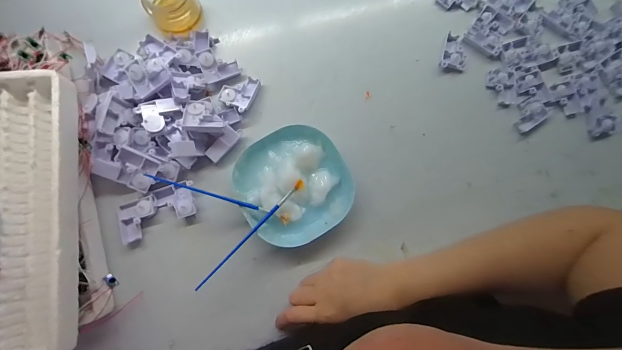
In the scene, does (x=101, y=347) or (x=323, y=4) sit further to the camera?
(x=323, y=4)

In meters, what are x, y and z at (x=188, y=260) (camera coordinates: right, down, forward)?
(-0.147, 0.102, 0.373)

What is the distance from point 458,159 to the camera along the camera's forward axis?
1.338 ft

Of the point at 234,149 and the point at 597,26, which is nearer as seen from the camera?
the point at 234,149

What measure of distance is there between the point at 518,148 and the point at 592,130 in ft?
0.354

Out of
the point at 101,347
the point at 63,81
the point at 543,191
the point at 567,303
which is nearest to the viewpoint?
the point at 567,303

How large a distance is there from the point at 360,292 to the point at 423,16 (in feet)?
1.229

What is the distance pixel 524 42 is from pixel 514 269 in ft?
1.028

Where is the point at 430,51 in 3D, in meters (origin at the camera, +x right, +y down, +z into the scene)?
(0.162, -0.169, 0.426)

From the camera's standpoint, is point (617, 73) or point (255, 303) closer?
point (255, 303)

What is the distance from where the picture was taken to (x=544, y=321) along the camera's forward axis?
0.277 m

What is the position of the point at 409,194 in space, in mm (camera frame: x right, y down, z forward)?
(128, 26, 406)

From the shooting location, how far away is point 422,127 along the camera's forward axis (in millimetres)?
409

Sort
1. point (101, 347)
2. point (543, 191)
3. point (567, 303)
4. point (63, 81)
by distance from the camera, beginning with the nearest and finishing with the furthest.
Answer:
1. point (567, 303)
2. point (63, 81)
3. point (101, 347)
4. point (543, 191)

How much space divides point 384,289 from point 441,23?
0.361 metres

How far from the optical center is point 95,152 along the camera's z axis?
366 mm

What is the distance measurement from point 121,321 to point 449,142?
1.491ft

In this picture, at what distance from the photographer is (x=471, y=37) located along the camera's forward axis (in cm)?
42.7

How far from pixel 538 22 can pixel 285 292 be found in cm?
49.3

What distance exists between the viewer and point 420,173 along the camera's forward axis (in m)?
0.409

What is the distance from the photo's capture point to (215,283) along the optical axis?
1.214ft

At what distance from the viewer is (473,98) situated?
42.0cm

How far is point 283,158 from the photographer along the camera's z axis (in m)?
0.384
